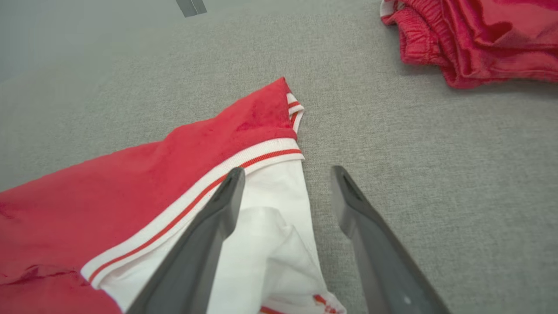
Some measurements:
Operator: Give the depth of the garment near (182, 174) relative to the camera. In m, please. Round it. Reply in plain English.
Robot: Roughly 0.15 m.
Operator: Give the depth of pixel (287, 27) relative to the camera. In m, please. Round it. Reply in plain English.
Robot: Roughly 0.25 m.
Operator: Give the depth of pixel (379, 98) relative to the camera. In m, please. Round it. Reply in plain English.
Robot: Roughly 0.17 m.
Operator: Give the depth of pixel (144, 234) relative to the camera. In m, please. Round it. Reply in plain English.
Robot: Roughly 0.14 m.
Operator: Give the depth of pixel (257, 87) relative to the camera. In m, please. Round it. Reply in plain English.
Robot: Roughly 0.20 m.
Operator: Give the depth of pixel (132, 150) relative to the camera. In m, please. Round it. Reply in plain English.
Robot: Roughly 0.18 m.
